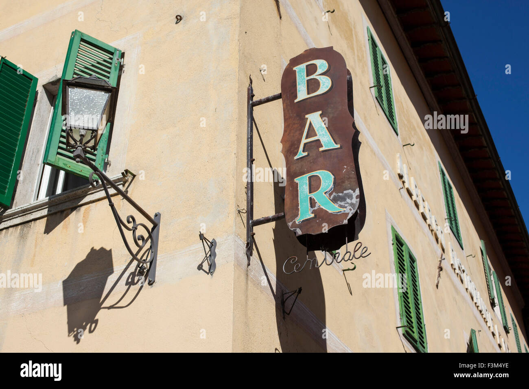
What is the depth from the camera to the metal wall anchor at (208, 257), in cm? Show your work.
Edge pixels: (213, 238), (211, 275)
Actual size across the view ~ 29.4 cm
Size in pixels = sqrt((213 - 211)**2 + (275 - 238)**2) = 37 px
Focal length ~ 660 px
Distance from the camera = focal length * actual size / size in pixels = 660 * 29.4 / 37 = 524.4 cm
